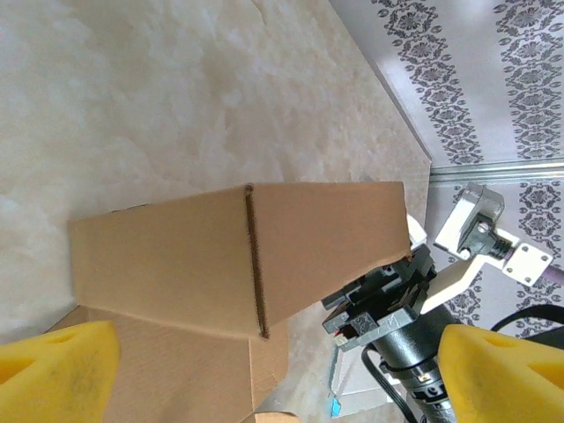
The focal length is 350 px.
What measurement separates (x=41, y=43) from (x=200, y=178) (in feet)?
0.439

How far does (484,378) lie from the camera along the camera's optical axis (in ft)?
0.247

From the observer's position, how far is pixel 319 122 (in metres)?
0.428

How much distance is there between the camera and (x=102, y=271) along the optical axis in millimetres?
180

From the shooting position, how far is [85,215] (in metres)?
0.216

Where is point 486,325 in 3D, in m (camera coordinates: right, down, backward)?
(0.429, 0.227, -0.701)

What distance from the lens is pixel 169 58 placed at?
0.263 m

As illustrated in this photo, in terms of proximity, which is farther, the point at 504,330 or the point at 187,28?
the point at 504,330

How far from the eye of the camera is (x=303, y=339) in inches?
15.80

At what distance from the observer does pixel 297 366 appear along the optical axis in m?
0.392

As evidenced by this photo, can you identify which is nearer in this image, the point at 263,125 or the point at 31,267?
the point at 31,267

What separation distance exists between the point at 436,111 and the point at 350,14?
0.898 feet

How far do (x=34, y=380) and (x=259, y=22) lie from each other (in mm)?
357

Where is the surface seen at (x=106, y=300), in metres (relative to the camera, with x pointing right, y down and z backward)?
(-0.088, 0.045, -0.178)

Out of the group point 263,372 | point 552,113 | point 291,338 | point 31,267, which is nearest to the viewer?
point 31,267

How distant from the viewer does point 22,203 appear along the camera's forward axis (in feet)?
0.623

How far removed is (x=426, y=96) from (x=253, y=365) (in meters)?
0.547
